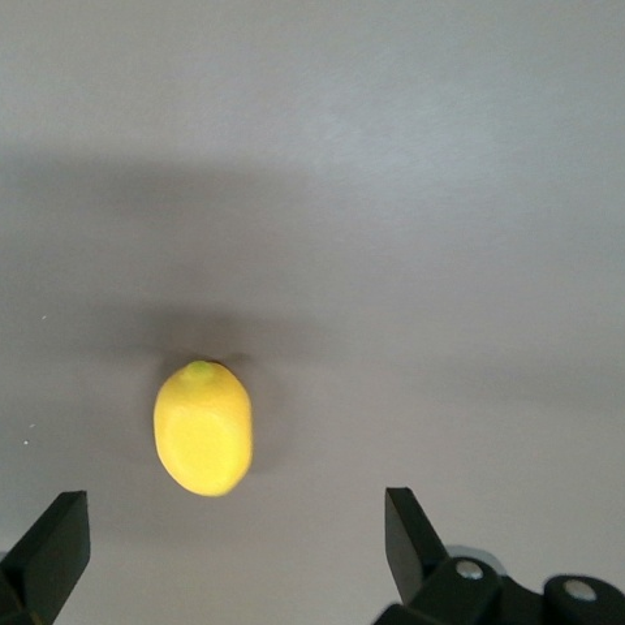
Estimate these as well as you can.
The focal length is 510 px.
Planning a pinch grasp: is the lemon narrower than the 2 cm finger gap? Answer in JSON.
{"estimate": false}
what is distance of the lemon to the camera
I need it in centimetres. No need to be exact. Answer in JSON.
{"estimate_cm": 29}
Along whichever side is longest, how long is the lemon, in centimetres? No need to be exact. Answer in JSON.
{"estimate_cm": 8}
